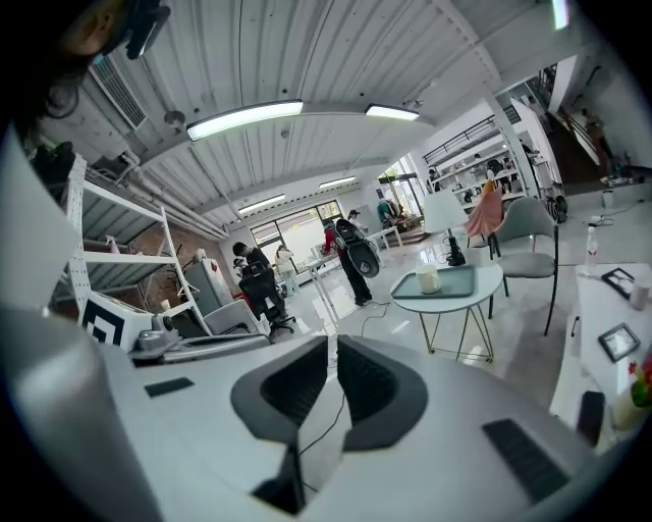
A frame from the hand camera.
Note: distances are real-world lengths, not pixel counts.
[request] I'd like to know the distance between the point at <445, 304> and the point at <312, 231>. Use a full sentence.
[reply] distance from the point at <445, 304> to the point at <312, 231> is roughly 4.51 meters
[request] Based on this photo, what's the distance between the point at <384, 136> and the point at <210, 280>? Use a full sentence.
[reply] The Euclidean distance from the point at <384, 136> to the point at <210, 280> measures 4.49 meters.
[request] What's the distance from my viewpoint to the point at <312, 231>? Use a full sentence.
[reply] The estimated depth of the point at <312, 231> from the camera is 4.72 meters.
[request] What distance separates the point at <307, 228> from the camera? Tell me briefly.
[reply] The point at <307, 228> is at a depth of 4.69 meters.
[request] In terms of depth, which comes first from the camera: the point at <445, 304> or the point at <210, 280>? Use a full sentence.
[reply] Of the point at <445, 304> and the point at <210, 280>, the shallower in depth is the point at <445, 304>.
